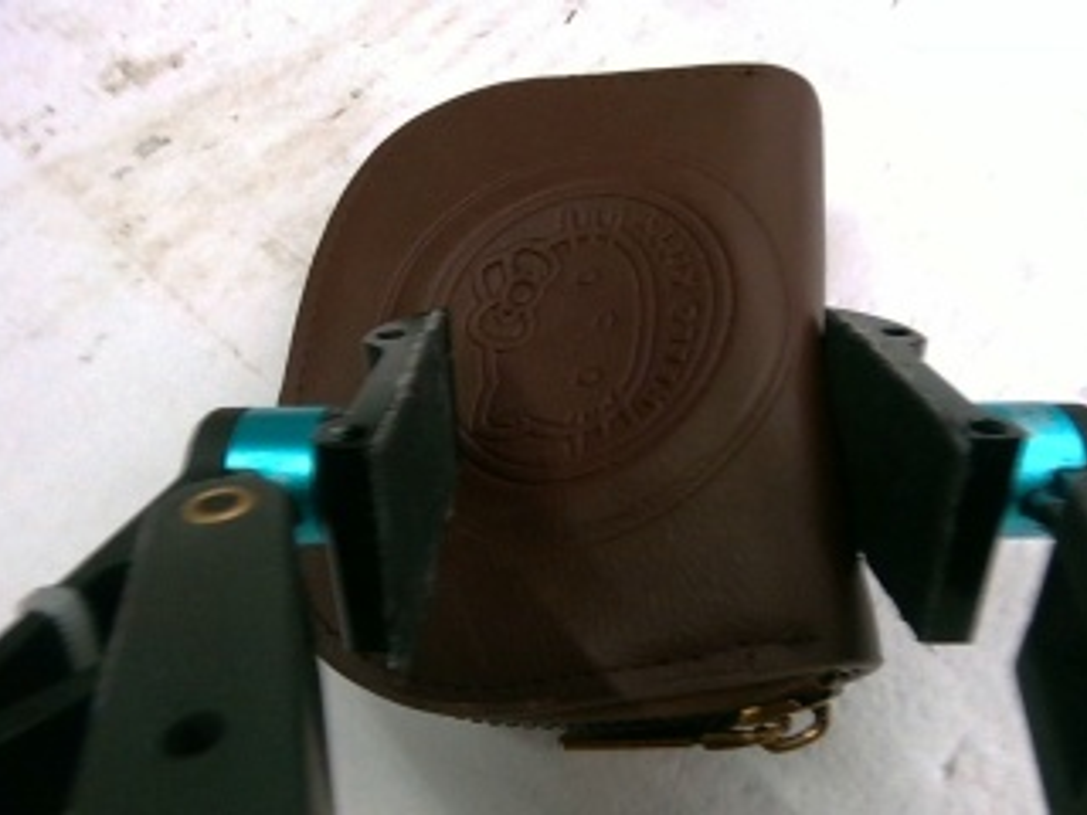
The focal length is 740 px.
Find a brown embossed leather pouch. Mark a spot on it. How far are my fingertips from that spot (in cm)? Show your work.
Where the fingertips would meet: pixel (634, 449), depth ≈ 11.2 cm
Brown embossed leather pouch: pixel (585, 212), depth ≈ 11.0 cm
Ahead = object depth − fingertip depth = 11.0 − 11.2 = -0.2 cm
Right of the fingertips ≈ -0.7 cm
Down from the fingertips ≈ -3.5 cm
Total distance = √(ahead² + right² + down²) = √((-0.2)² + (-0.7)² + (-3.5)²) = 3.6 cm
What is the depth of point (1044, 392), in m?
0.13
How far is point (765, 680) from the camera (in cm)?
8.0
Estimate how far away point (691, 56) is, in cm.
17.8
